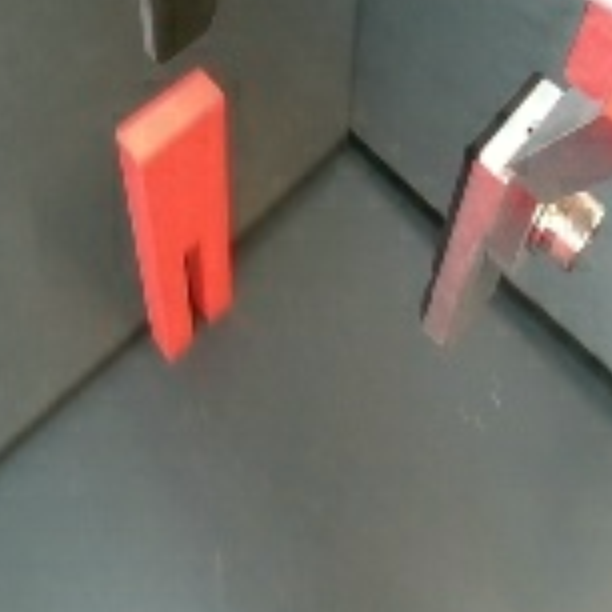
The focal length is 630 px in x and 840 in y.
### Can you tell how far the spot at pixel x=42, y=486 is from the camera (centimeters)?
Maybe 26.6cm.

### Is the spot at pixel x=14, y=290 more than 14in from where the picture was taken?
no

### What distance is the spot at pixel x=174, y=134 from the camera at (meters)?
Roughly 0.222m.

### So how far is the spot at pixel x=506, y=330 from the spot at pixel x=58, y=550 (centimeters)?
Approximately 22.1cm.

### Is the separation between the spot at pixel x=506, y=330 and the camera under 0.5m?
yes

